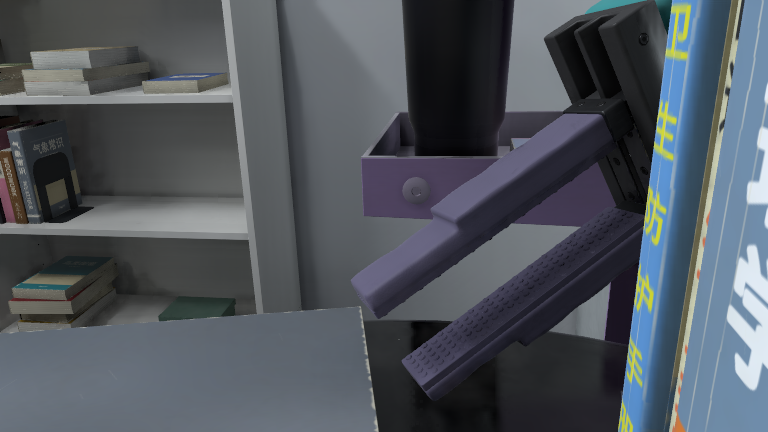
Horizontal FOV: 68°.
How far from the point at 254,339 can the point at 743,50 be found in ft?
0.752

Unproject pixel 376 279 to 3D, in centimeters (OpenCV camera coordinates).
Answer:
(-0.3, 2.4, 21.6)

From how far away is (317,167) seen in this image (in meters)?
1.581

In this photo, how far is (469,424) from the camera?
10.16 inches

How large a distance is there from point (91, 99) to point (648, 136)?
1327mm

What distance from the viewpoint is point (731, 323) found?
0.277 ft

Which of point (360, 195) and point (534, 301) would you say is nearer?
point (534, 301)

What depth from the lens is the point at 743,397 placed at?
80mm

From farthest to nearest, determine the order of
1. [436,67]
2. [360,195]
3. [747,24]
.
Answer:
[360,195] → [436,67] → [747,24]

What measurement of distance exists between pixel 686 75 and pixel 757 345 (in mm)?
56

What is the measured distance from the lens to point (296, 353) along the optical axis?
25.3 cm

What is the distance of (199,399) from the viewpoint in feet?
0.736

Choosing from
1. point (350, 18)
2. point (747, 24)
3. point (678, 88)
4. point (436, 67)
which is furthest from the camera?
point (350, 18)

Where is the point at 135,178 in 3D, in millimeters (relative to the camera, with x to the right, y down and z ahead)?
(-714, -108, 1648)

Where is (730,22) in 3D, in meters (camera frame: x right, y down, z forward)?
(0.064, -0.036, 0.105)

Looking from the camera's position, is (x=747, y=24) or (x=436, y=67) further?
(x=436, y=67)

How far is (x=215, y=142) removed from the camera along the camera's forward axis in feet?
5.175

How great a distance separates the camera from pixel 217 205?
155.7cm

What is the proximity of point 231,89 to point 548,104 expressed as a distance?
775 mm

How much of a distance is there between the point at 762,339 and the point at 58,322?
175.8 centimetres

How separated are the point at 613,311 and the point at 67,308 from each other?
1.377 metres

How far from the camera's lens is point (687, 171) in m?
0.115

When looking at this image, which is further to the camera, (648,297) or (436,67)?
(436,67)
